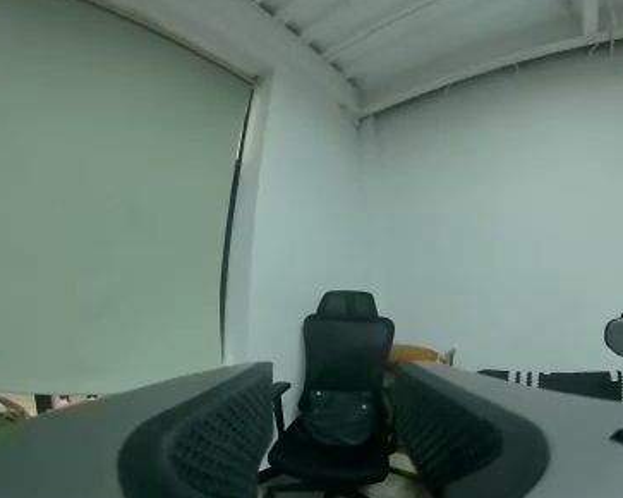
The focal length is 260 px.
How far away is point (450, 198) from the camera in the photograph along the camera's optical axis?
186.6 cm

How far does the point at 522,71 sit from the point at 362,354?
256.6 centimetres

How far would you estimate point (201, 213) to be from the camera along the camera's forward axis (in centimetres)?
155.5

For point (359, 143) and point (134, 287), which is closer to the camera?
point (134, 287)

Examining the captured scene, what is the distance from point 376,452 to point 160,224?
161.5cm

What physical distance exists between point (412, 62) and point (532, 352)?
249.5 centimetres

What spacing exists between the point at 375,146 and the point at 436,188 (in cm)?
77.0

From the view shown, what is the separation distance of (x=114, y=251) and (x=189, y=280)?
0.454 m

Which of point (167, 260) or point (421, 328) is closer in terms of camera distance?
point (167, 260)

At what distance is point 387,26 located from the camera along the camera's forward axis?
1.524 m

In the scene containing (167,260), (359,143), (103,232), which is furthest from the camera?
(359,143)

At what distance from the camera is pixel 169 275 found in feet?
4.619

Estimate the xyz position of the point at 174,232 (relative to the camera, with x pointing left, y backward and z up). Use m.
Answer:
(0.797, -1.436, 0.090)

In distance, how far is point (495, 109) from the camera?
1.640 metres

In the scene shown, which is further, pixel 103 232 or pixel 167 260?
pixel 167 260

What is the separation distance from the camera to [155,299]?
134.8cm

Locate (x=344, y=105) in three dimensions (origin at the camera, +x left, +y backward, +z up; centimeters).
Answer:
(-28.1, -219.5, 133.1)

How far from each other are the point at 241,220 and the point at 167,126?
0.729 meters

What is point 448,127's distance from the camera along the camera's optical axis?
1916 mm

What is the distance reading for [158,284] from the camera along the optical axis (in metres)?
1.367

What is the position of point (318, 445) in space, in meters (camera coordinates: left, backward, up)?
(-0.014, -1.133, -0.988)

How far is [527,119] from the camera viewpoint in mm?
1460

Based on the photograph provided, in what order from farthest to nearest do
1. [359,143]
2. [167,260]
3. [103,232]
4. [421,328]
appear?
[359,143] > [421,328] > [167,260] > [103,232]
